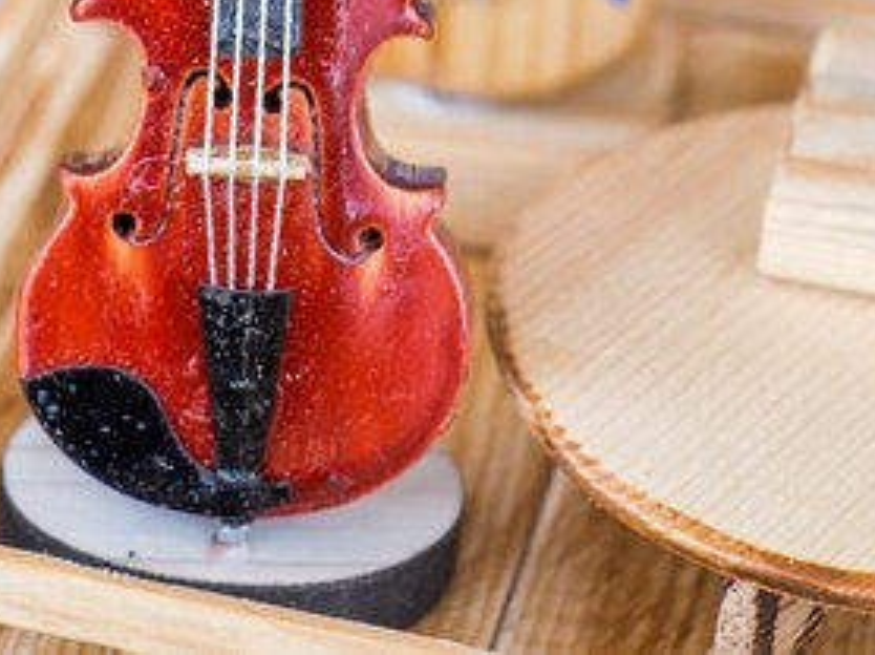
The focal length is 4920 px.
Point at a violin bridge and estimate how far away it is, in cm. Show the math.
Location: (247, 165)
Edges: (187, 162), (310, 168)
Size in pixels = √((310 - 187)² + (168 - 162)²) = 123 px
Physical size ≈ 1.3 cm
Depth = focal length · physical size / size in pixels = 4920 · 1.3 / 123 = 52.0 cm
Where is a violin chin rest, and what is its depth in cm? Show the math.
Location: (136, 445)
Edges: (26, 379), (272, 508)
Size in pixels = √((272 - 26)² + (508 - 379)²) = 278 px
Physical size ≈ 3.0 cm
Depth = focal length · physical size / size in pixels = 4920 · 3.0 / 278 = 53.1 cm
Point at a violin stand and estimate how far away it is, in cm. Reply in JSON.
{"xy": [262, 555], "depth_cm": 52.4}
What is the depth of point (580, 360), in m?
0.525
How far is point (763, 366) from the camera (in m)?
0.526
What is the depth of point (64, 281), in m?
0.524
